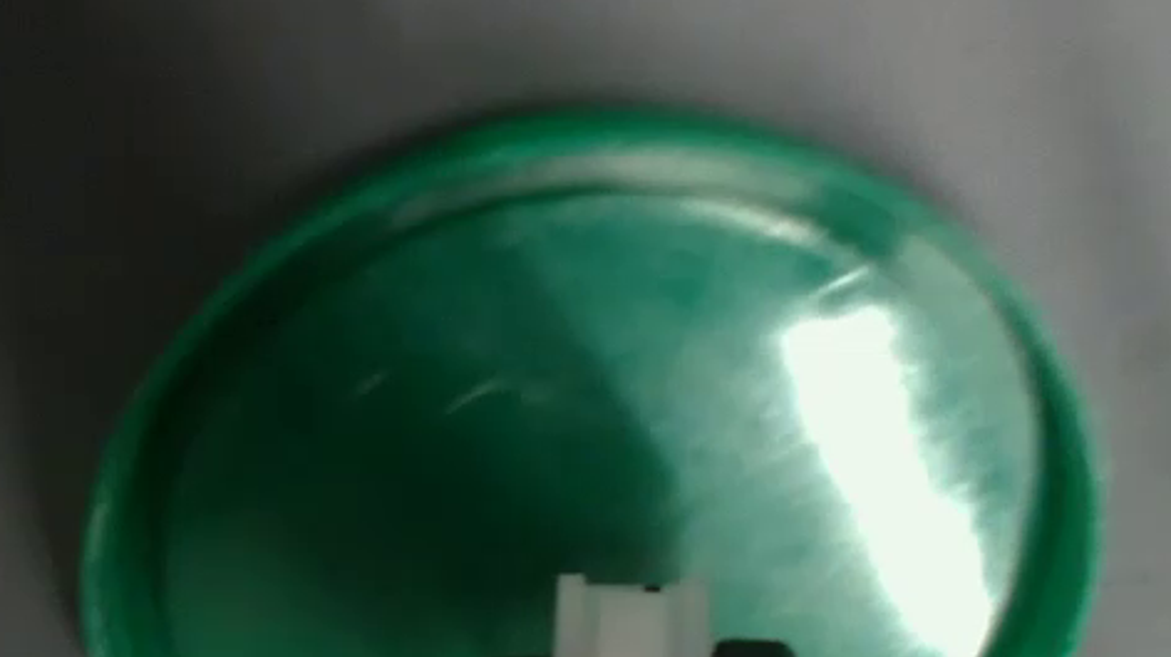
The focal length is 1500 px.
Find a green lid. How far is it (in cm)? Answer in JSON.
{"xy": [390, 479], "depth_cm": 12.2}
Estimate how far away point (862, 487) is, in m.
0.126
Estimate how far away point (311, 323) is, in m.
0.115
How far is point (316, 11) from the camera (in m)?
0.106
